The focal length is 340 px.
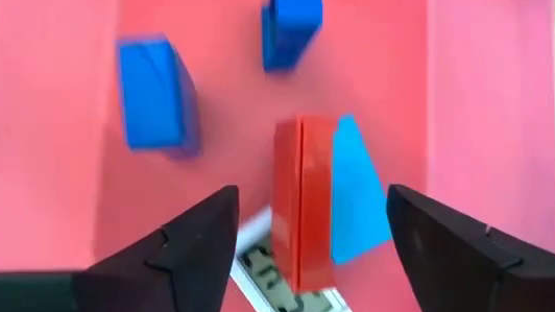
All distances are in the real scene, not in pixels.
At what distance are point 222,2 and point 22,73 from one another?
101mm

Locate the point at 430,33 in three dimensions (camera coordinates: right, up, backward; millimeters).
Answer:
(86, 69, -185)

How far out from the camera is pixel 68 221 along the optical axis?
16.0cm

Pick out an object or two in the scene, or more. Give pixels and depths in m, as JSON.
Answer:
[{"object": "light blue block", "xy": [358, 198], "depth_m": 0.156}]

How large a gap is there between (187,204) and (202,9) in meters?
0.098

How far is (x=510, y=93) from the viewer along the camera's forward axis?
189mm

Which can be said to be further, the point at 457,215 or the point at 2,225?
the point at 2,225

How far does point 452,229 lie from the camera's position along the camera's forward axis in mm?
73

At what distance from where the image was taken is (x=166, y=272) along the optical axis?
0.194ft

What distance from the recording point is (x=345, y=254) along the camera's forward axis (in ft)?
0.497

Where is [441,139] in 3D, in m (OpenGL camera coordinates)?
(0.090, 0.009, -0.184)

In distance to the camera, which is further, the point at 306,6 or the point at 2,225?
the point at 2,225

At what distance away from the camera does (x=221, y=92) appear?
0.171 m

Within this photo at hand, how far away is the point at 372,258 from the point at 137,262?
0.463 ft

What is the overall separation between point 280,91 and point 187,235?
115mm

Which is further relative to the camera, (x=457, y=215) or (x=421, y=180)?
(x=421, y=180)

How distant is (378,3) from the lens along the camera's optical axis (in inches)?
7.19

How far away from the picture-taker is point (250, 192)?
0.171 meters
